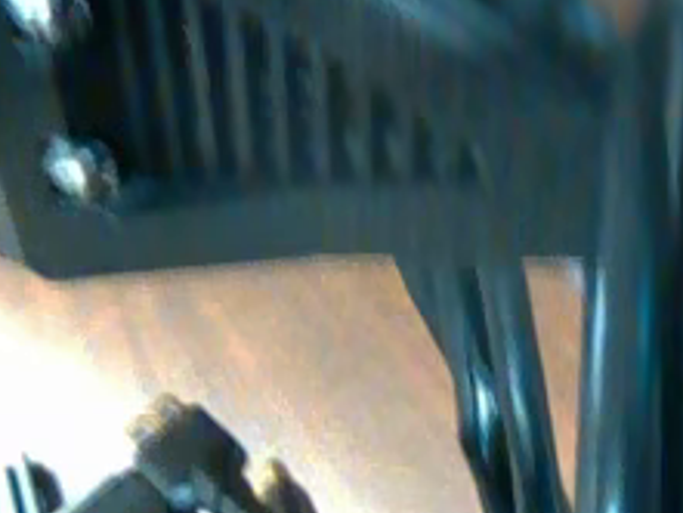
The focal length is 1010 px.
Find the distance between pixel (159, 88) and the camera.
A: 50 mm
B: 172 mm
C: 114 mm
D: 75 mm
C

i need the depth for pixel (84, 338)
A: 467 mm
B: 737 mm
B

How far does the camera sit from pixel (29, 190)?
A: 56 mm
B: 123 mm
B

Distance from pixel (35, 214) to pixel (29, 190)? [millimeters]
4 mm.

